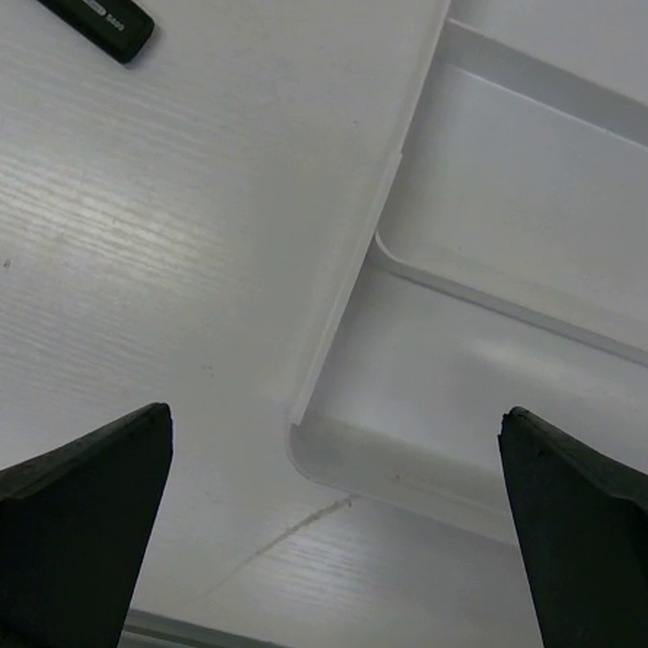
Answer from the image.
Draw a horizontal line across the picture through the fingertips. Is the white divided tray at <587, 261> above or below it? In the picture, the white divided tray at <587, 261> is above the fingertips.
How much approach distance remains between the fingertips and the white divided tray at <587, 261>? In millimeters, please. 131mm along the approach axis.
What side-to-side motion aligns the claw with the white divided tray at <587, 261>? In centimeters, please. Close to 11.8cm right.
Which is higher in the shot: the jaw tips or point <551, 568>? In the shot, the jaw tips appear higher than point <551, 568>.
